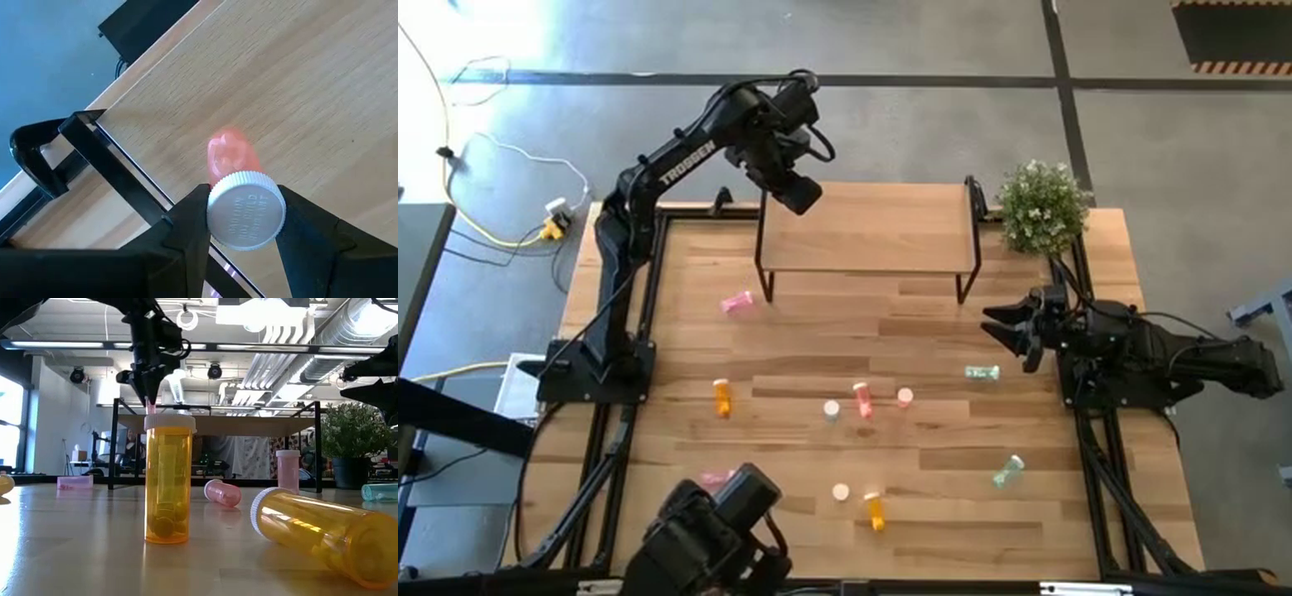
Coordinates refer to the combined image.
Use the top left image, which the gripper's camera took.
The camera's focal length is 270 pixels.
[INFO] sensor-to-white ribbed cap @ x=236, y=186 distance: 7.9 cm
[INFO] sensor-to-spot at x=28, y=113 distance: 123.0 cm
[INFO] sensor-to-spot at x=387, y=222 distance: 15.8 cm
[INFO] sensor-to-spot at x=358, y=133 distance: 14.7 cm
[INFO] sensor-to-spot at x=326, y=213 distance: 7.5 cm
